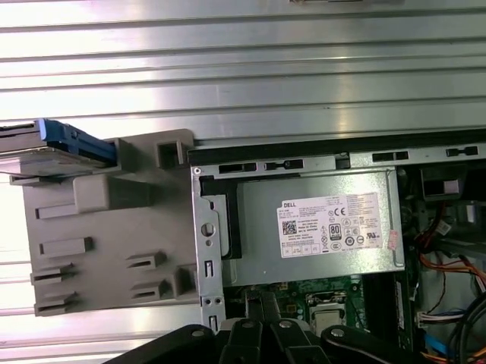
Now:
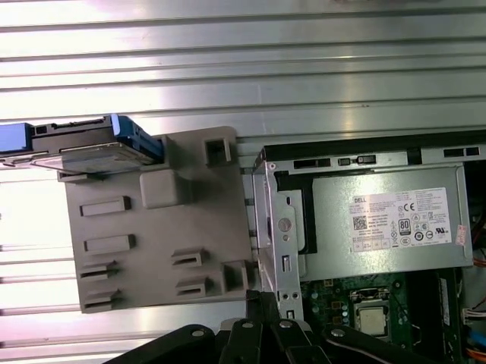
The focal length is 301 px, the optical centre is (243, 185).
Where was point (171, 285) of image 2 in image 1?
[126, 288]
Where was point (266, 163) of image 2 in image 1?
[192, 168]
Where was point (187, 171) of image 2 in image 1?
[143, 173]
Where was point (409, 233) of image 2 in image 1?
[340, 238]
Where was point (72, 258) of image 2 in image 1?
[29, 261]
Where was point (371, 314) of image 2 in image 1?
[327, 317]
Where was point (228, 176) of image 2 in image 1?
[185, 178]
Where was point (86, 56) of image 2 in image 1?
[45, 58]
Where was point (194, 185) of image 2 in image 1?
[151, 188]
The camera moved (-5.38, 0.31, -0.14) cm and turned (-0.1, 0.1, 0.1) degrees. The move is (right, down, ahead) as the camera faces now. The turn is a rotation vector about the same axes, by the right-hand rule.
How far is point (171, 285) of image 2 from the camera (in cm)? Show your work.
Same point in image 1: (126, 288)
Lens distortion: small
Corrected for the turn = (126, 288) rotated by (0.1, -0.1, -0.1) degrees = (126, 288)
Parallax in x = 126 - 171 = -45 px
Pixels from centre = 126 - 243 = -117 px
Depth = (focal length * move right - pixels from centre * move ahead) / parallax = (301 * (-5.38) - (-117) * (-0.14)) / (-45) = (-1619.38 - 16.38) / (-45) = -1635.76 / (-45) = 36.4 cm
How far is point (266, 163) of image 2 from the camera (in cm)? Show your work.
Same point in image 1: (192, 168)
Lens distortion: small
Corrected for the turn = (192, 168) rotated by (0.1, -0.1, -0.1) degrees = (191, 168)
Parallax in x = 191 - 266 = -75 px
Pixels from centre = 191 - 243 = -52 px
Depth = (focal length * move right - pixels from centre * move ahead) / parallax = (301 * (-5.38) - (-52) * (-0.14)) / (-75) = (-1619.38 - 7.28) / (-75) = -1626.66 / (-75) = 21.7 cm
